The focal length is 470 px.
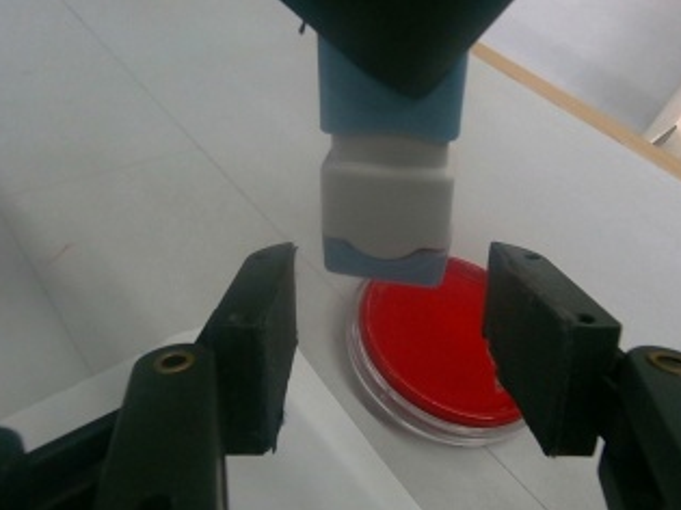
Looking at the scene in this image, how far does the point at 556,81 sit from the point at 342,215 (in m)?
1.705

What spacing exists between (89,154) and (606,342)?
0.741ft

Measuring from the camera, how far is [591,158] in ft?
1.087

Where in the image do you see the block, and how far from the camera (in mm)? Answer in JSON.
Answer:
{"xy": [390, 199], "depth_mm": 80}

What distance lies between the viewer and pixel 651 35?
1.308 meters

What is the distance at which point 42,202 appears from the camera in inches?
7.66

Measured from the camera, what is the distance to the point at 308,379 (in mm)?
163

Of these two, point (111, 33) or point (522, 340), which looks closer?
point (522, 340)

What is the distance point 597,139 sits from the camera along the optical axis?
356 mm

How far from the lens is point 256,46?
33.5 cm

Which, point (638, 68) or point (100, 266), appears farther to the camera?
point (638, 68)

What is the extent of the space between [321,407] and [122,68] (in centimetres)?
23.5

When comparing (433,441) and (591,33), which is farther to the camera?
(591,33)

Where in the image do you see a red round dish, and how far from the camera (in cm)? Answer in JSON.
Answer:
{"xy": [442, 342], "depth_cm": 17.2}

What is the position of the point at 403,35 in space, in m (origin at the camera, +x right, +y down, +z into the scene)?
(0.008, -0.029, 0.061)

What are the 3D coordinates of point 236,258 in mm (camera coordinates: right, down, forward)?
(-43, 1, 196)

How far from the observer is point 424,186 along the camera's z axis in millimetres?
78

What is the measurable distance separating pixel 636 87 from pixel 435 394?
5.280 feet

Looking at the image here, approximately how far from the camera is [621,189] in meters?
0.309
